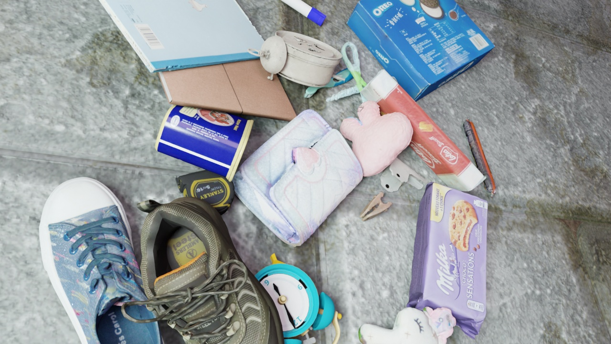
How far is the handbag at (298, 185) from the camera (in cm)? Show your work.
Edge pixels: (341, 134), (258, 218)
True span ≈ 15.7 cm
Apparent span = √((341 - 258)² + (218 - 134)²) = 118 px
Focal length ≈ 440 px
Distance from the camera = focal length × true span / apparent span = 440 × 15.7 / 118 = 58.5 cm
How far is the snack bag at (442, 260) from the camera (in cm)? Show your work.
Edge pixels: (482, 199), (466, 335)
True span ≈ 19.2 cm
Apparent span = √((482 - 466)² + (335 - 199)²) = 137 px
Distance from the camera = focal length × true span / apparent span = 440 × 19.2 / 137 = 61.7 cm
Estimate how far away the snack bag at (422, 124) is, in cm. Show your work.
Edge pixels: (371, 79), (473, 189)
True span ≈ 23.1 cm
Apparent span = √((473 - 371)² + (189 - 79)²) = 150 px
Distance from the camera = focal length × true span / apparent span = 440 × 23.1 / 150 = 67.8 cm
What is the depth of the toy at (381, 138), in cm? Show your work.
Edge pixels: (356, 157), (405, 115)
True span ≈ 9.5 cm
Apparent span = √((405 - 356)² + (157 - 115)²) = 65 px
Distance from the camera = focal length × true span / apparent span = 440 × 9.5 / 65 = 64.3 cm
